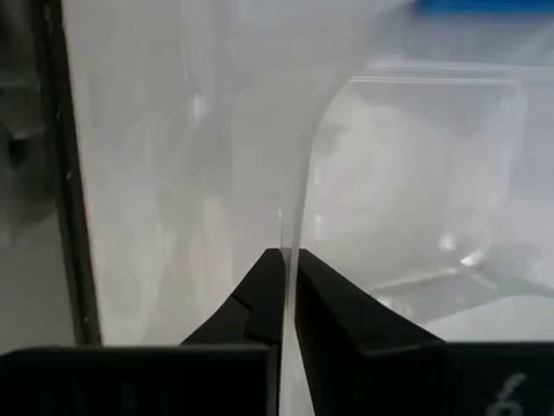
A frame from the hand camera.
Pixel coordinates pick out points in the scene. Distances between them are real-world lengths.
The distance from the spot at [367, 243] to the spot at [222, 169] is 5.3in.
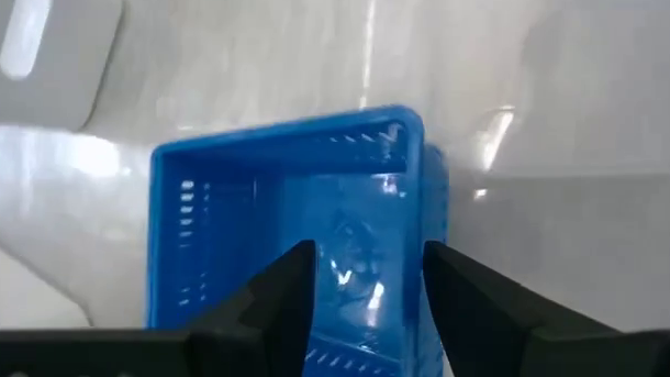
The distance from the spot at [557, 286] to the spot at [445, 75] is 5.5in.
